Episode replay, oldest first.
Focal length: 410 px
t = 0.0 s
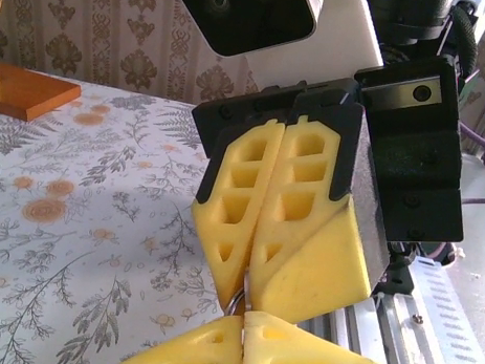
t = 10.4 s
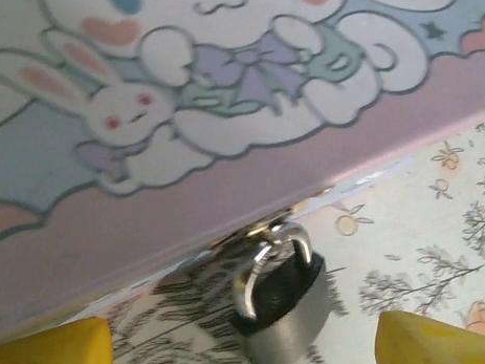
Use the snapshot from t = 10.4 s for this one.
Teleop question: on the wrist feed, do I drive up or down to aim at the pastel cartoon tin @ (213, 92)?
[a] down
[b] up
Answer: [b] up
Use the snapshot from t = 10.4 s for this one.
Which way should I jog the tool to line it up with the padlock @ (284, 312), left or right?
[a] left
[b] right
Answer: [b] right
